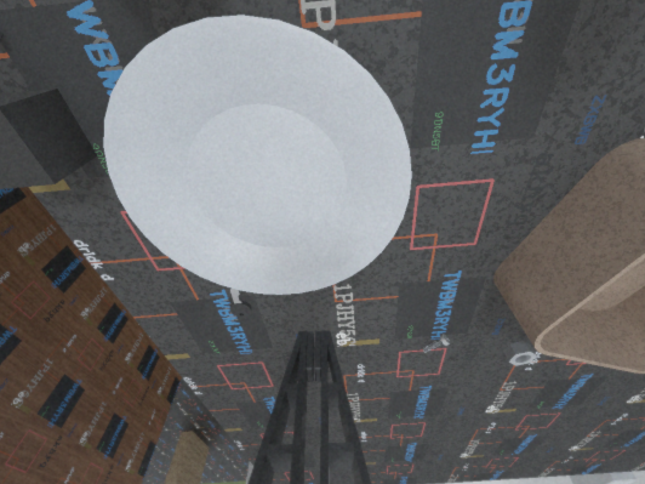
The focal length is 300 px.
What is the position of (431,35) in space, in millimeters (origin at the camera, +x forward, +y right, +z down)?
(150, 56, -105)

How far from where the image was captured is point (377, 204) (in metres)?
0.198

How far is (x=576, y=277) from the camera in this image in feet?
0.611

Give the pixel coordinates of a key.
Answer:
(239, 305)

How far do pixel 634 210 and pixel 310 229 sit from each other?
0.197 m

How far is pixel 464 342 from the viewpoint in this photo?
1.056 feet

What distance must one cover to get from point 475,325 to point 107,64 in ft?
1.167

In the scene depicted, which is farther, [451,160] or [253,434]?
[253,434]

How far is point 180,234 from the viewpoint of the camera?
21.3 centimetres

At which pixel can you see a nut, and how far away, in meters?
[519,349], 0.315 meters

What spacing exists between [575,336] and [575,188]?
0.425 ft

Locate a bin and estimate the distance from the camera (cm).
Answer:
(611, 240), 17.2 cm

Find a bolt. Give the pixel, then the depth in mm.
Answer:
(441, 340), 304 mm

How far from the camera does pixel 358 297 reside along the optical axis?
27.4 centimetres

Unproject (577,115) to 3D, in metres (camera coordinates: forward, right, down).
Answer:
(0.174, 0.154, -0.076)

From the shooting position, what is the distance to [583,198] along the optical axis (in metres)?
0.194

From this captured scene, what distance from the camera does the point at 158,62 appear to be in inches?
5.72

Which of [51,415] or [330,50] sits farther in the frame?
[51,415]

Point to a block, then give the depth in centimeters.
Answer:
[17, 138], 14.6 centimeters

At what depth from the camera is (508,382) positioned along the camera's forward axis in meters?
0.380

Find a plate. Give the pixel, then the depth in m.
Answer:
(257, 154), 0.186 m

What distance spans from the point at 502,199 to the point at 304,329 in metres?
0.212
